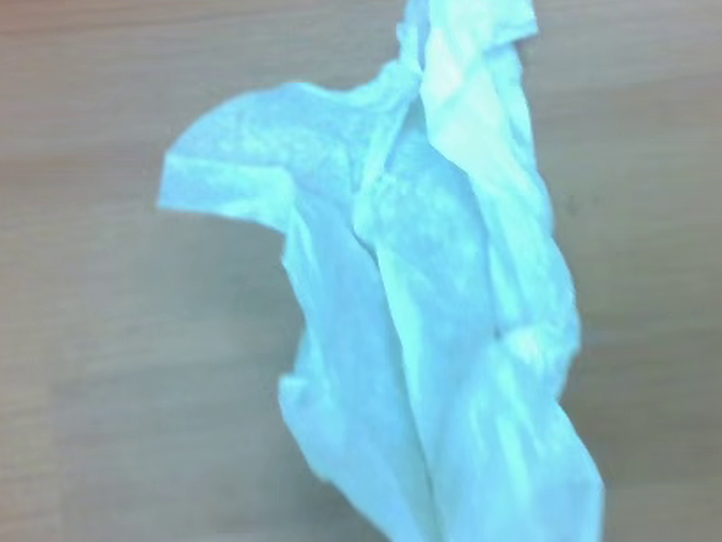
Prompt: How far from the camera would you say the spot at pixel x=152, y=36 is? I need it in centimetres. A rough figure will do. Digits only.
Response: 26

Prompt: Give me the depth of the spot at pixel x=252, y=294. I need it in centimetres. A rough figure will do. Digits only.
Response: 26

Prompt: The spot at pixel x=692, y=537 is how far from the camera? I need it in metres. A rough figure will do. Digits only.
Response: 0.24

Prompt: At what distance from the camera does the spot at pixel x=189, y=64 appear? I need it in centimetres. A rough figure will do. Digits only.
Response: 26

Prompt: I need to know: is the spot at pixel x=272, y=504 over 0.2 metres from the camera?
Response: yes

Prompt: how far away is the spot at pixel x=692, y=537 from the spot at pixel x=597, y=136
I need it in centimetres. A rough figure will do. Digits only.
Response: 10

